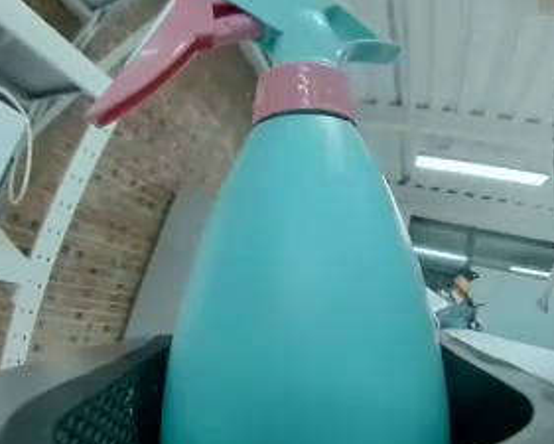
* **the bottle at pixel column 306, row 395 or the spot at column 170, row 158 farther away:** The spot at column 170, row 158.
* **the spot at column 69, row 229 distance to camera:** 121 cm.
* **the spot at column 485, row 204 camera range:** 356 cm.
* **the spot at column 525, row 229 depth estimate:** 327 cm.
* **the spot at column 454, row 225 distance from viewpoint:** 380 cm.
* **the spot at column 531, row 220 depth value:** 324 cm.
